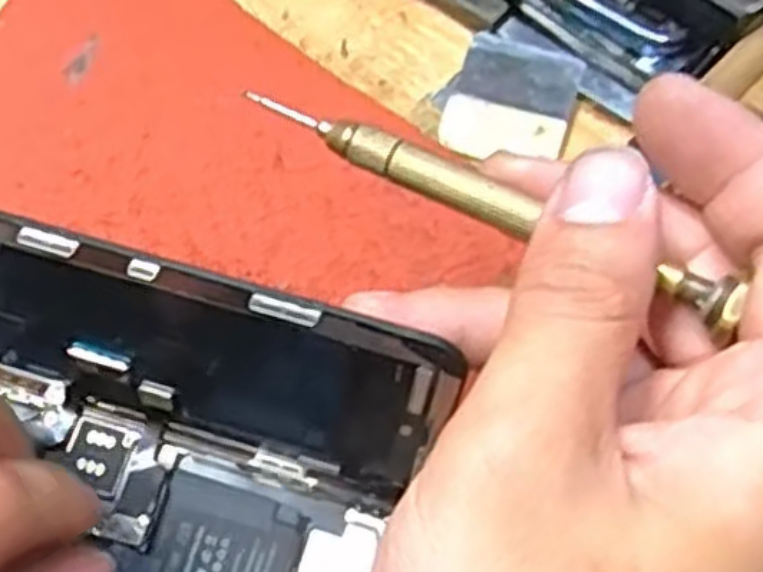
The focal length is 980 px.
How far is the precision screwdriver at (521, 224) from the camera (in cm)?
19.7
